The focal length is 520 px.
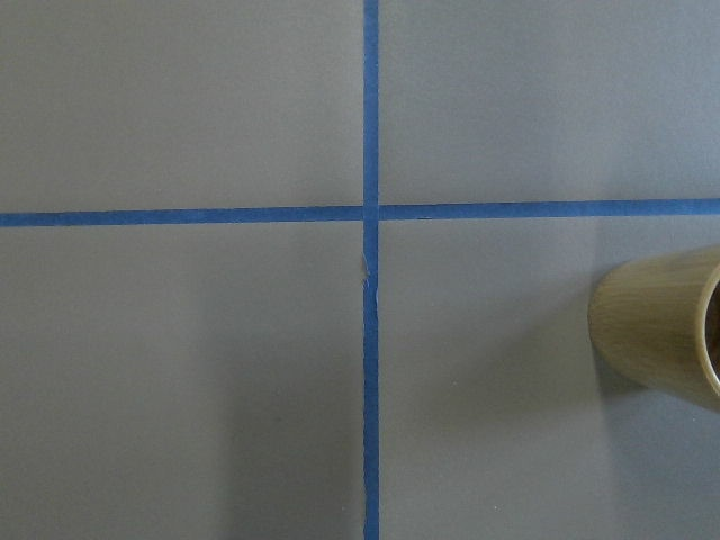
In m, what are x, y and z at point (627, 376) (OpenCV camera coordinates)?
(0.162, 0.066, 0.317)

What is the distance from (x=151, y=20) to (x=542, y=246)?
31.4cm

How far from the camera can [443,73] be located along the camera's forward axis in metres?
0.349

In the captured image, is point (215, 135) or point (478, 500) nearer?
point (478, 500)

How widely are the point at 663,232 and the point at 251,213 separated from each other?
27.1 centimetres

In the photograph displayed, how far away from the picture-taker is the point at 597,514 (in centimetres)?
33.0

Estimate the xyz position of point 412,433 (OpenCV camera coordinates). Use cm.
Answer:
(3.3, 10.9, 34.2)

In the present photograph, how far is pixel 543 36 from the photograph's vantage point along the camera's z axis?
0.345 metres

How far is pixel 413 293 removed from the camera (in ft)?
1.134

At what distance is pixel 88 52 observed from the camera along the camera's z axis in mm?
372

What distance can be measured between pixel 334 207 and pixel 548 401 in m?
0.189

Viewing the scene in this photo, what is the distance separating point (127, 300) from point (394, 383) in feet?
0.634

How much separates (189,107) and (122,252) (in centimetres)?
11.2

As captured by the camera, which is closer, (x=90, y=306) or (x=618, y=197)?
(x=618, y=197)

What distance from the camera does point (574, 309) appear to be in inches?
13.23

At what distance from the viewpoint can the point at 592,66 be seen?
341 millimetres

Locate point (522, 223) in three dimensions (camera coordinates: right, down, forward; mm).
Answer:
(106, -30, 341)

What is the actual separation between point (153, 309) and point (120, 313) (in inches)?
0.94

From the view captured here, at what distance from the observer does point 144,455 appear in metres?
0.357

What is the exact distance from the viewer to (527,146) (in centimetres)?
34.3
